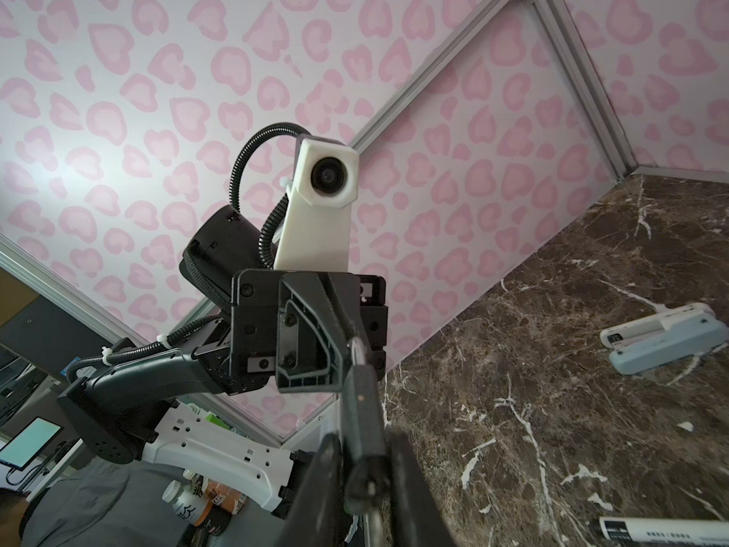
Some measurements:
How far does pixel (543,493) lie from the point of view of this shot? The distance from the camera to pixel (543,493) is 35.2 centimetres.
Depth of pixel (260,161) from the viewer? The range from the camera to pixel (260,161) is 60.7 centimetres.
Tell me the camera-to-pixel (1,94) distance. Pixel (1,94) is at a depth of 53.8 centimetres.
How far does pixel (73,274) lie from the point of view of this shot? Looking through the camera, pixel (73,274) is about 65.2 centimetres away.
